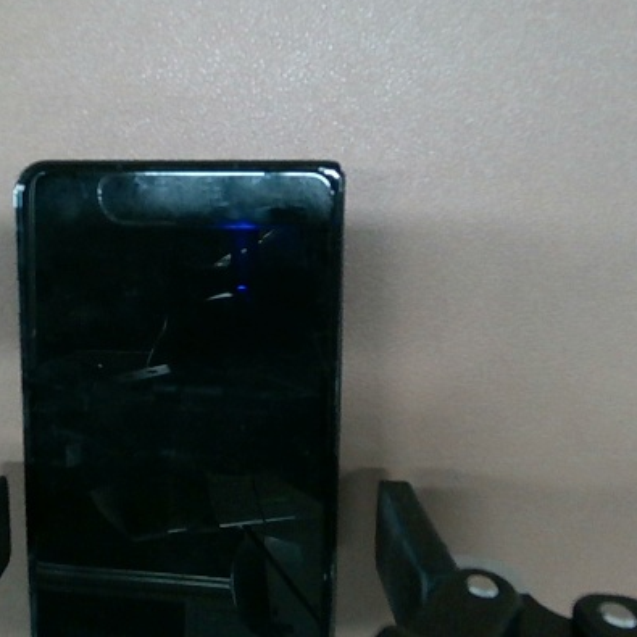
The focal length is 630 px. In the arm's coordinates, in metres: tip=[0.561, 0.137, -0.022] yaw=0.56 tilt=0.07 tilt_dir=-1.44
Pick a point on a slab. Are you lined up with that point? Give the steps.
Slab: pixel (181, 378)
Going straight down, the gripper lands at: (194, 493)
Error right in the picture ≈ 0.001 m
Error up in the picture ≈ 0.041 m
Picture right, in the arm's axes = (cos(yaw), sin(yaw)) = (cos(0.56), sin(0.56)) = (0.847, 0.531)
Picture up, in the arm's axes = (-sin(yaw), cos(yaw)) = (-0.531, 0.847)
Move = error right * picture right + error up * picture up = 0.001 * (0.847, 0.531) + 0.041 * (-0.531, 0.847) = (-0.021, 0.035) m
Goal = tip + move = (0.561, 0.137) + (-0.021, 0.035) = (0.540, 0.172) m
Length of the move = sqrt((-0.021)^2 + 0.035^2) = 0.041 m
Lined up (within 0.02 m)? 0.041 >= 0.02, so no
